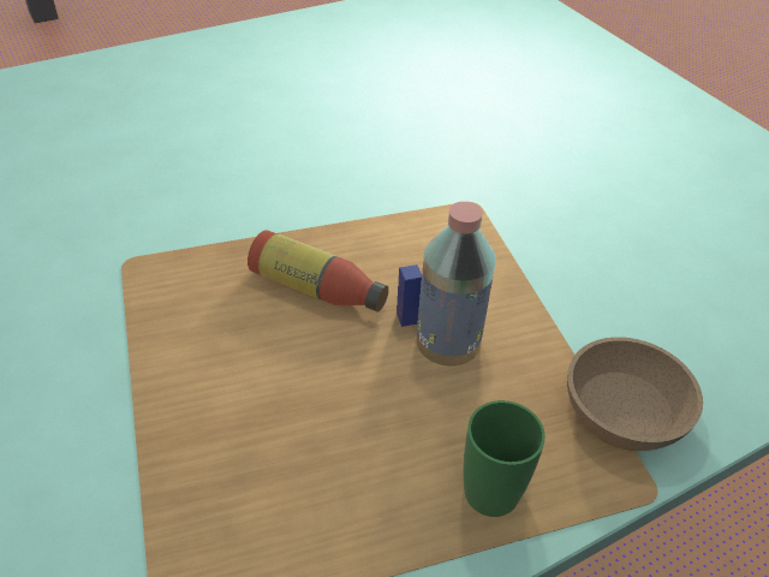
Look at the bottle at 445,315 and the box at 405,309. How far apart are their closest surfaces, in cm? 0.4
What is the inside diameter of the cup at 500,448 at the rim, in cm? 5.7
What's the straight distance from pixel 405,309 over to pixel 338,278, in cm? 7.8
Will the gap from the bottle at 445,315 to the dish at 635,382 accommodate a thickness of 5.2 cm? yes
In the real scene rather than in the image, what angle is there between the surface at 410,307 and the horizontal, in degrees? 90
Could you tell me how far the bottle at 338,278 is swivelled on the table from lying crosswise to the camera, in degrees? 28
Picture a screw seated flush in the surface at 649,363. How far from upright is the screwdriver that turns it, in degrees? 67
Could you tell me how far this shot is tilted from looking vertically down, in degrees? 46
